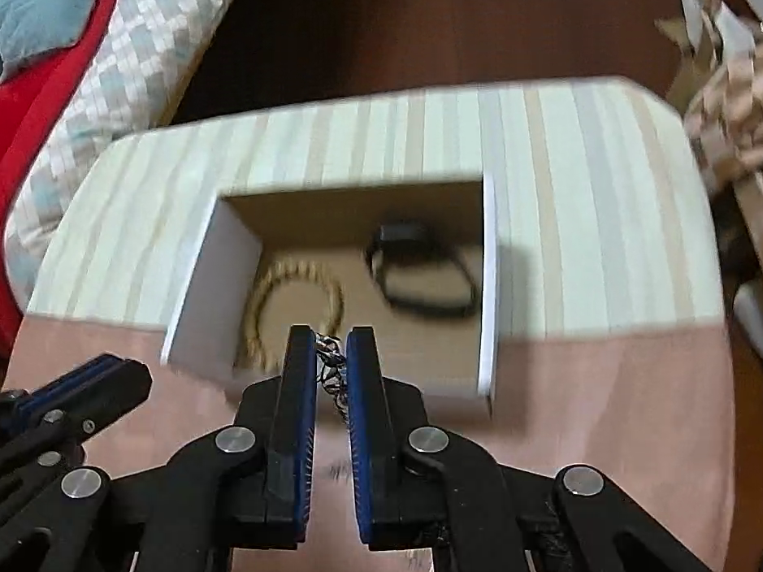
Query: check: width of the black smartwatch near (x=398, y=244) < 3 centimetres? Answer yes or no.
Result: No
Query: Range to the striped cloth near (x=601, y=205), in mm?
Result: 303 millimetres
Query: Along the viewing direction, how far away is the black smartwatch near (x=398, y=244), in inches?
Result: 12.4 inches
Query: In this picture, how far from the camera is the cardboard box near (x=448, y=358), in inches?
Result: 11.3 inches
